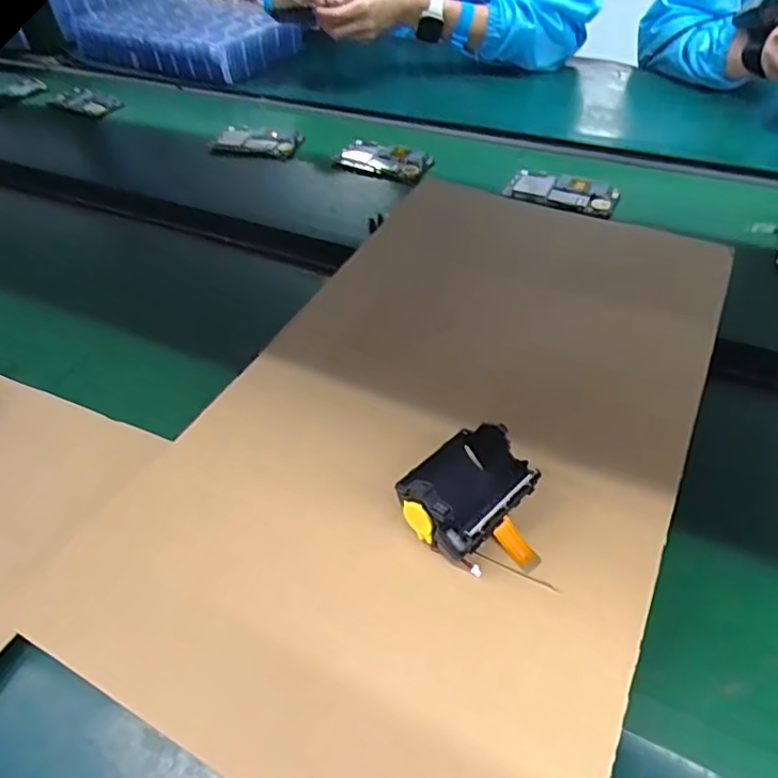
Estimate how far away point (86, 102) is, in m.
0.88
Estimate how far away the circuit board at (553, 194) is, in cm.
68.7
